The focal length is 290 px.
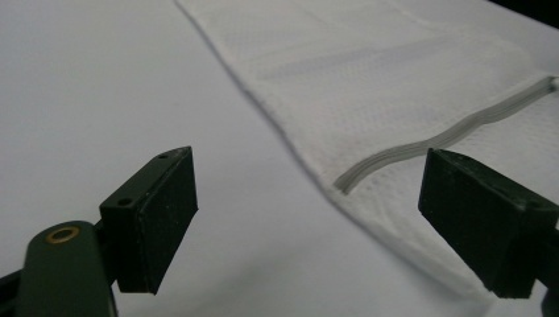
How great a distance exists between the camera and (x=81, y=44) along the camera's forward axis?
0.840 ft

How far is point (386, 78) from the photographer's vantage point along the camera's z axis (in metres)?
0.269

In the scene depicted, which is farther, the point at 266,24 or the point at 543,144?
the point at 266,24

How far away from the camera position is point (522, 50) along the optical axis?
13.73 inches

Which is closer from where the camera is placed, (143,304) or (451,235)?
(451,235)

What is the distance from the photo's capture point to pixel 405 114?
0.234 metres

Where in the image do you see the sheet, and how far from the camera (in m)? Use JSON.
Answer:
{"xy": [99, 86], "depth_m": 0.219}

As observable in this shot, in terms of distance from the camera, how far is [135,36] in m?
0.273

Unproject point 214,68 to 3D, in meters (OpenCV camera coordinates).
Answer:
(-0.057, -0.080, 0.251)

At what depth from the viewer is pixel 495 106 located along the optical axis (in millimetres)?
258

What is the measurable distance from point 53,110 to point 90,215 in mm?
99

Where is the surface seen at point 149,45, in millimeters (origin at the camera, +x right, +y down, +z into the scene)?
(-121, -105, 265)

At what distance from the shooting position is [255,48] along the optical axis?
28.0cm

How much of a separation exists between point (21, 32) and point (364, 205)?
331 mm

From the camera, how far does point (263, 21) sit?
0.320m

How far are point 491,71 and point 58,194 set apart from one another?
0.393 metres

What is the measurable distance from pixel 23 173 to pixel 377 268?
204mm
